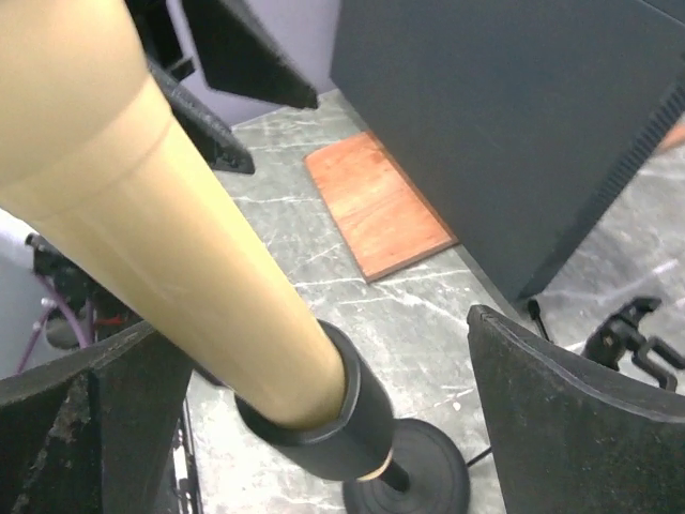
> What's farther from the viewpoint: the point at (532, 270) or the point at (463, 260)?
the point at (463, 260)
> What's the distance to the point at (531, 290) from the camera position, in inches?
17.8 in
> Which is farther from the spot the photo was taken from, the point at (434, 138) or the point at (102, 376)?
the point at (434, 138)
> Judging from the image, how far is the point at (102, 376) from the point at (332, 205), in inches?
19.8 in
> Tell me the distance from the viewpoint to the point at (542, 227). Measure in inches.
15.8 in
